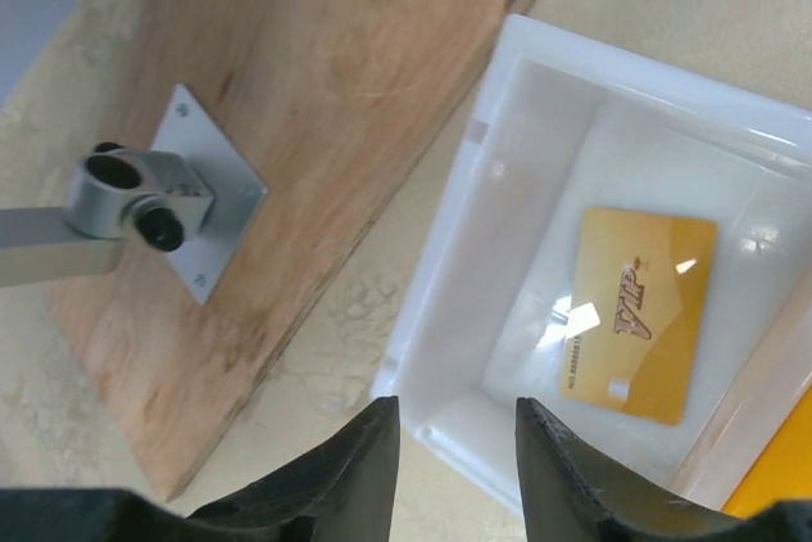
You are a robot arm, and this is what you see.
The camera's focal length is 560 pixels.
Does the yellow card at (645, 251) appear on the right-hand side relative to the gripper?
Yes
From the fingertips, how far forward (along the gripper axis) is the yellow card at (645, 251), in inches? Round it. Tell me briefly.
Looks like 4 in.
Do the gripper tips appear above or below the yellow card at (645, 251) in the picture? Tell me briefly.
In the picture, the gripper tips are below the yellow card at (645, 251).
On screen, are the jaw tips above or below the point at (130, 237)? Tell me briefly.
The jaw tips appear below the point at (130, 237) in the 2D image.
